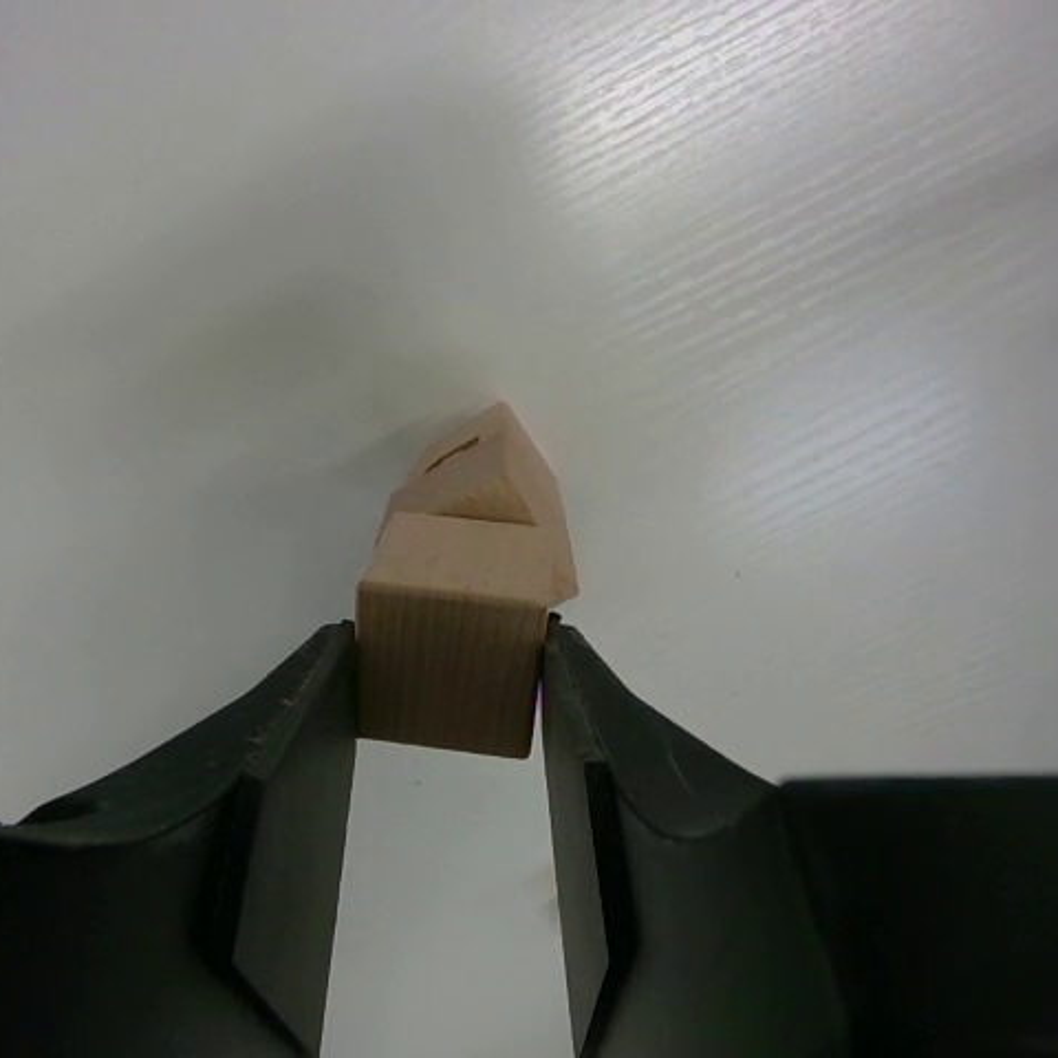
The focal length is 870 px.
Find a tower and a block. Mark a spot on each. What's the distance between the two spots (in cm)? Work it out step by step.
Tower: at (494, 472), depth ≈ 16.4 cm
Block: at (450, 653), depth ≈ 13.4 cm
Offset across the image ≈ 3.1 cm
Depth offset = 16.4 − 13.4 = 3.0 cm
Distance = √(offset across the image² + depth offset²) = √(3.1² + 3.0²) = 4.3 cm
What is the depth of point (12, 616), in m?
0.27
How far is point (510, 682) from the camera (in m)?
0.14
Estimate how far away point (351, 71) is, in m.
0.21
